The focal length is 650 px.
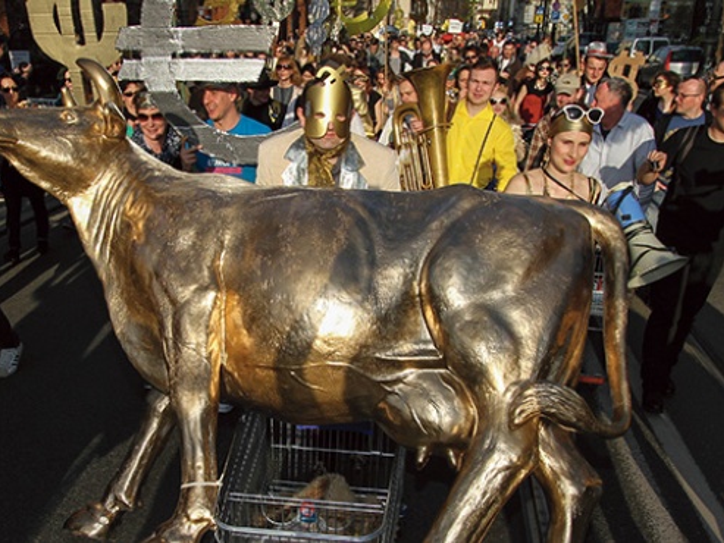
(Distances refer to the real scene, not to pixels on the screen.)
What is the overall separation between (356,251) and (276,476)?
5.36ft

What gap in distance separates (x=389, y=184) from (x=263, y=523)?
1.99 metres

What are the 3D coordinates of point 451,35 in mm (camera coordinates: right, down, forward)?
(4630, -12191, 33668)

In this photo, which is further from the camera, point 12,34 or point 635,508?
point 12,34

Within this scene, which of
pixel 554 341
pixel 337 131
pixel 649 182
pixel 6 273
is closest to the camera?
pixel 554 341

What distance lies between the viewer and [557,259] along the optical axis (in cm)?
200

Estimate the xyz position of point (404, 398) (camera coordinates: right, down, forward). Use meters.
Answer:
(0.14, 0.41, 2.08)

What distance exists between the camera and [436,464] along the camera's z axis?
393 cm

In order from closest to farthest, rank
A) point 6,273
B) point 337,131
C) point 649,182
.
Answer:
1. point 337,131
2. point 649,182
3. point 6,273

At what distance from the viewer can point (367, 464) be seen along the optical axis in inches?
136

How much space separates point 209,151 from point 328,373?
255 centimetres

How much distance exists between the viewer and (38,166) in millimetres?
2331

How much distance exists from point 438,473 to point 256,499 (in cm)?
175

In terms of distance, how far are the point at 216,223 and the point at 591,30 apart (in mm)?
45386

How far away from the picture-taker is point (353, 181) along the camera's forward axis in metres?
3.56

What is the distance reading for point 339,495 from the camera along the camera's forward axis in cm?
279

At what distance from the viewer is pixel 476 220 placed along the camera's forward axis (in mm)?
2054

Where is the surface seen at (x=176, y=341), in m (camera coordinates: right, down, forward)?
(-0.61, 0.23, 2.15)

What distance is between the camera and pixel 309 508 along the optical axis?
8.31 feet

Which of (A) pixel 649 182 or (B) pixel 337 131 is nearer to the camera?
(B) pixel 337 131

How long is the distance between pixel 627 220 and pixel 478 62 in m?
2.83

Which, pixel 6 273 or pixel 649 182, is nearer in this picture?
pixel 649 182

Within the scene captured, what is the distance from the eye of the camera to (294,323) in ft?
6.82
